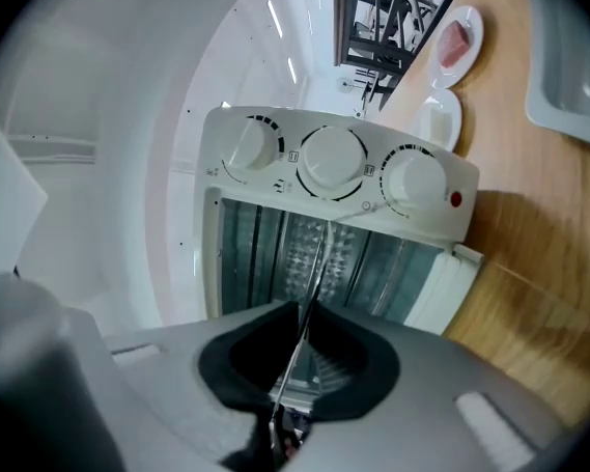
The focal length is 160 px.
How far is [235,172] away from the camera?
0.116 metres

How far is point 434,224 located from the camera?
10.0 centimetres

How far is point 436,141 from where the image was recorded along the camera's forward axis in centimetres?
15.5

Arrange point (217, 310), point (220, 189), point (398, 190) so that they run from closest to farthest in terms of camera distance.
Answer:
1. point (398, 190)
2. point (220, 189)
3. point (217, 310)

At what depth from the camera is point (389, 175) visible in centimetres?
9.7

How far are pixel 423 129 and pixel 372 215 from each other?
0.779 feet

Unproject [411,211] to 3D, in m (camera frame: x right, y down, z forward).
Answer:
(0.088, -0.018, 0.100)

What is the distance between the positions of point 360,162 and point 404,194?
0.038 metres

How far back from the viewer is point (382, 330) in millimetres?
65

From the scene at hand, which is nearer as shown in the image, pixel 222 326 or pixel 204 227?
pixel 222 326

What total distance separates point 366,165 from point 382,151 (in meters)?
0.016

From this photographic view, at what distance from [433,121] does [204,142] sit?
302mm

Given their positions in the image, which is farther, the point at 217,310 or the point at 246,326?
the point at 217,310

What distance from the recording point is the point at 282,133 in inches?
4.03

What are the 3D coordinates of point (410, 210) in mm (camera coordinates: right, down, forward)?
(86, -19, 100)

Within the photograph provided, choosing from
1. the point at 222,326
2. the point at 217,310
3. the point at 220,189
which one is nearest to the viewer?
the point at 222,326

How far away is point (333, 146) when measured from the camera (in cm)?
9.0

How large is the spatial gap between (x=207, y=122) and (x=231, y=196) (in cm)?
7.1

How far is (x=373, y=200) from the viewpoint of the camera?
0.343 ft

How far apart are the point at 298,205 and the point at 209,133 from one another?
10.0 centimetres

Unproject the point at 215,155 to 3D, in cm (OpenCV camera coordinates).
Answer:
(-6.8, -6.7, 11.5)

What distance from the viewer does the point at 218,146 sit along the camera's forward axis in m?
0.113

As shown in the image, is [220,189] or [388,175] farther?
[220,189]
